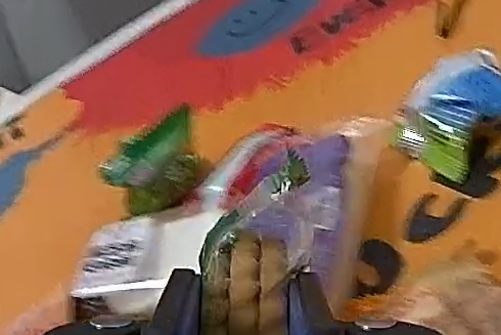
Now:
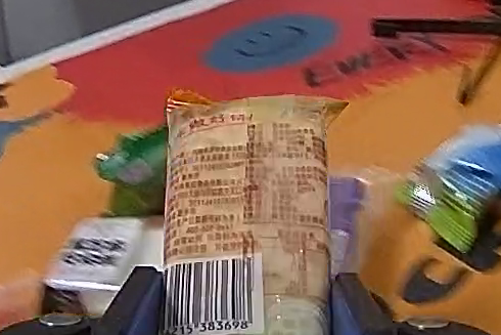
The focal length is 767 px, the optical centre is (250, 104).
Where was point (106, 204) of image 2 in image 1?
[124, 209]
